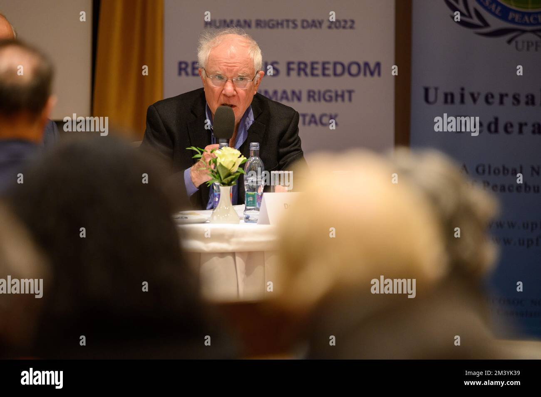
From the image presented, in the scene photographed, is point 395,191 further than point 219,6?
No

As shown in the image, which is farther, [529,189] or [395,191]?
[529,189]

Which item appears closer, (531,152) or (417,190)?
(417,190)

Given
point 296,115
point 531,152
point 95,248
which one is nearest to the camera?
point 95,248

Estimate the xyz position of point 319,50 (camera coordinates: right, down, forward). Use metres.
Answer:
(0.36, -1.09, 8.43)

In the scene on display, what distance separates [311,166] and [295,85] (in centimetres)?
687

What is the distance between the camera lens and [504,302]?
26.9ft

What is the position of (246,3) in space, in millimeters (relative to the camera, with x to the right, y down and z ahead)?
(-176, -1432, 8406)

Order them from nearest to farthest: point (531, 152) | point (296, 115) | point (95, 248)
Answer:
point (95, 248) < point (296, 115) < point (531, 152)

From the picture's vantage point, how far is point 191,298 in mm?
1274

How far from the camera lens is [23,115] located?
3.04m

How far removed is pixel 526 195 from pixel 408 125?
39.0 inches

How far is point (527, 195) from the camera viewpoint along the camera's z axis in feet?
27.1

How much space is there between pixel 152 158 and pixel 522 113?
23.6 feet

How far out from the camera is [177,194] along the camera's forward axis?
4.43 feet

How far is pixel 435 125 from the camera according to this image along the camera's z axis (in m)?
8.30

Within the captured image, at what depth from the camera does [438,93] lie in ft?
27.2

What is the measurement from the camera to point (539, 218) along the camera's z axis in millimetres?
8242

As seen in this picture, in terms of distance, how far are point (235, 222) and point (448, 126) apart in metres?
4.30

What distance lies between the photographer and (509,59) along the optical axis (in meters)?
8.23

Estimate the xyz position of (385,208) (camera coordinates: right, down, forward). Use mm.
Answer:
(142, 12, 1408)

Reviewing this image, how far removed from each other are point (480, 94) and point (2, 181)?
5.87 meters

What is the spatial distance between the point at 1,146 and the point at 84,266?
1777 millimetres
